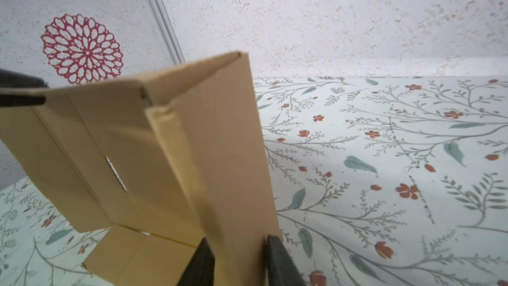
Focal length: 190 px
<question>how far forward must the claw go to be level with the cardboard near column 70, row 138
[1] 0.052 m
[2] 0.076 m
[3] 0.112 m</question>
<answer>[2]</answer>
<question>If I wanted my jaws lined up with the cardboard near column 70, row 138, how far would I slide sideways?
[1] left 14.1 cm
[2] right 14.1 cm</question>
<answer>[1]</answer>
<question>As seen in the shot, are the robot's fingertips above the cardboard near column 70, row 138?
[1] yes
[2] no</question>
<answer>[2]</answer>
